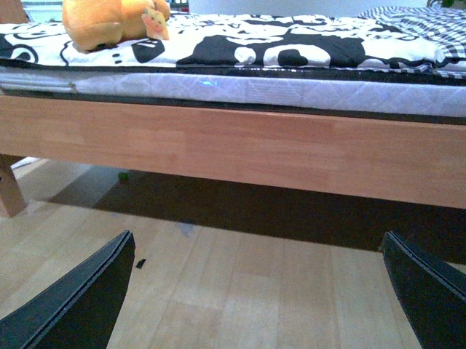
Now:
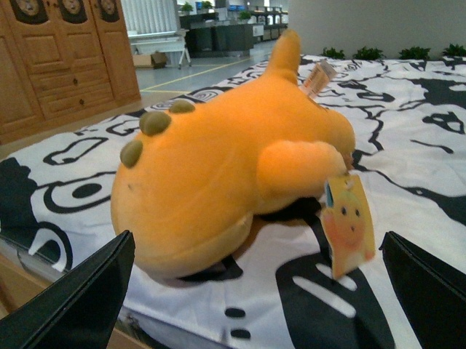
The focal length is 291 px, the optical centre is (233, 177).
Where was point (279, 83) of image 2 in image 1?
out of view
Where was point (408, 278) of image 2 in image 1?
on the gripper
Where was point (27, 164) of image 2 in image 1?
out of view
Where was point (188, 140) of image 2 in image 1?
out of view
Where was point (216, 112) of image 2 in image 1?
out of view
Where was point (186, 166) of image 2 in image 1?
out of view
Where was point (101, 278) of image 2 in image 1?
on the gripper
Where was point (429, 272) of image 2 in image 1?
on the gripper
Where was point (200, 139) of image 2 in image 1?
out of view
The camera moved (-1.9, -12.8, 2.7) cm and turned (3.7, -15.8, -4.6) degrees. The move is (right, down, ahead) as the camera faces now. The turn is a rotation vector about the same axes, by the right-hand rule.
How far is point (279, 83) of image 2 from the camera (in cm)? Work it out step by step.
Match in image 1: out of view, so can't triangulate
Depth by eye ~ 27.3 cm
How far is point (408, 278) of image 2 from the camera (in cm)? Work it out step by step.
Match in image 1: it moves with the camera, so can't triangulate
Depth by eye ~ 8.8 cm
